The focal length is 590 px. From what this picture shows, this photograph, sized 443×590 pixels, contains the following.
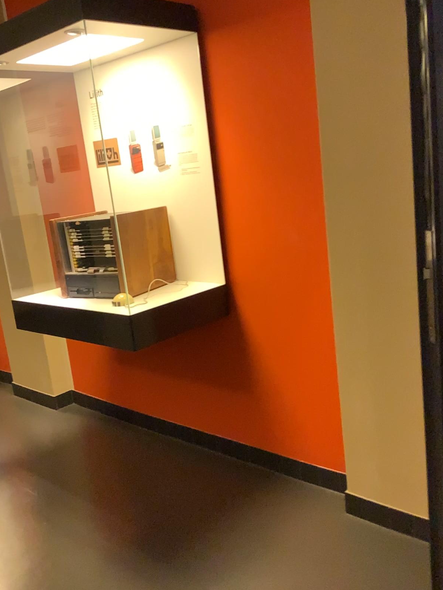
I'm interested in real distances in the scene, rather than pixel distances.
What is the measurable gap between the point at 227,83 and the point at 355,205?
83 cm

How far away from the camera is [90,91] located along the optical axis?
305cm

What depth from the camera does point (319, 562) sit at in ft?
7.02

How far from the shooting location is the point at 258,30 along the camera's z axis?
7.59ft

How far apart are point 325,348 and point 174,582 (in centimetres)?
106

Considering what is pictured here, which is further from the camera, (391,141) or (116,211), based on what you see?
(116,211)

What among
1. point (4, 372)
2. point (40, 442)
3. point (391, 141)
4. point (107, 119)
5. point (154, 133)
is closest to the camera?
point (391, 141)

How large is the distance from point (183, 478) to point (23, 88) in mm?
2458

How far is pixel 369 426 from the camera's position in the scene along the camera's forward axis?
2.27 m

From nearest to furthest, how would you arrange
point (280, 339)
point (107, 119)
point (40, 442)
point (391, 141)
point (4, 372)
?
point (391, 141) → point (280, 339) → point (107, 119) → point (40, 442) → point (4, 372)

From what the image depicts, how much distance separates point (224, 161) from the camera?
2.59 m

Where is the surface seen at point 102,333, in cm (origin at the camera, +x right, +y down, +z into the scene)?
(-50, 16, 246)

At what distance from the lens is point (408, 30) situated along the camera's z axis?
59.0 inches

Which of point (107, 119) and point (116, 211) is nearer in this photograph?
point (116, 211)

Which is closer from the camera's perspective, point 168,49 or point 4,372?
point 168,49

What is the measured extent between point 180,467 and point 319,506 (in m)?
0.77

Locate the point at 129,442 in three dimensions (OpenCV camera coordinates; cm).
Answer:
(-51, 82, 328)

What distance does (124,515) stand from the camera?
256 centimetres

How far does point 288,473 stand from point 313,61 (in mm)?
1779

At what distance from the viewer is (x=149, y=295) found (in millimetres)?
2573

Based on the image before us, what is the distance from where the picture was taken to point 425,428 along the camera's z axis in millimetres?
1859

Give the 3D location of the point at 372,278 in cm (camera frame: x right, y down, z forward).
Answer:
(54, -6, 211)

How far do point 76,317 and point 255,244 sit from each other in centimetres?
83
